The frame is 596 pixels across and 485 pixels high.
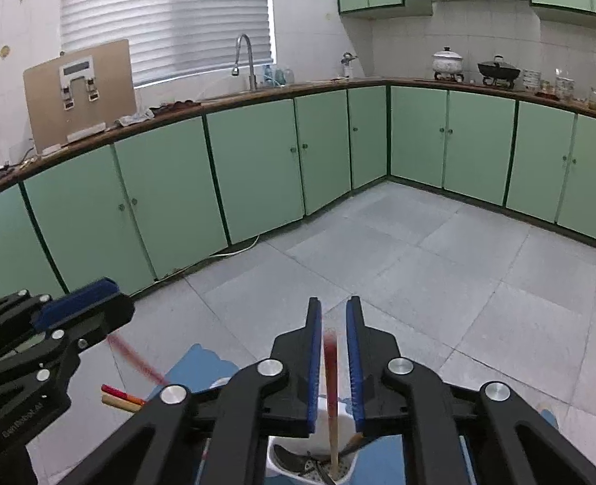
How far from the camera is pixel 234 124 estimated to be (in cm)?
140.1

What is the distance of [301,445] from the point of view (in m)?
0.235

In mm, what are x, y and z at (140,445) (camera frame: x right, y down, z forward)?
(-38, 47, 55)

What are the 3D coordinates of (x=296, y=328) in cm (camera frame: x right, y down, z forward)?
(-1.0, 33.0, 119.2)

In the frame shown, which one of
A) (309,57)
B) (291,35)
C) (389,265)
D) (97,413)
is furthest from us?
(309,57)

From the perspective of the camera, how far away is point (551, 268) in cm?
121.3

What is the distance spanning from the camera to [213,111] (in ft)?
4.307

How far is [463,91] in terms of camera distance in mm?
1585

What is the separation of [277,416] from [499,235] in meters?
1.871

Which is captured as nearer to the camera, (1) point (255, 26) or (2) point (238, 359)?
(2) point (238, 359)

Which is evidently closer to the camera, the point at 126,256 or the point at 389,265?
the point at 126,256

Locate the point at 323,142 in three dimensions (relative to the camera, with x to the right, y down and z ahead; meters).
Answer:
(0.141, -0.585, 1.784)

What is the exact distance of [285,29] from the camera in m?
1.910

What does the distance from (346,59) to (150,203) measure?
6.278 feet

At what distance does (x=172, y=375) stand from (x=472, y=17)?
2.705 metres

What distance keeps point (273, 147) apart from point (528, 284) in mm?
1435

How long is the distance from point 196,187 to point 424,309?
113.5 centimetres

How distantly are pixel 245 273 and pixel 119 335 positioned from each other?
27.07 inches

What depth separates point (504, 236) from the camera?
1.522 metres

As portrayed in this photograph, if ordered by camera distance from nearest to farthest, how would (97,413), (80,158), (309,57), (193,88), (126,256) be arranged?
(97,413) → (80,158) → (126,256) → (193,88) → (309,57)

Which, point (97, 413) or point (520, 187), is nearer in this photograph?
point (97, 413)

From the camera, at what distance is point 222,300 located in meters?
1.369

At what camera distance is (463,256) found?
1.425 m
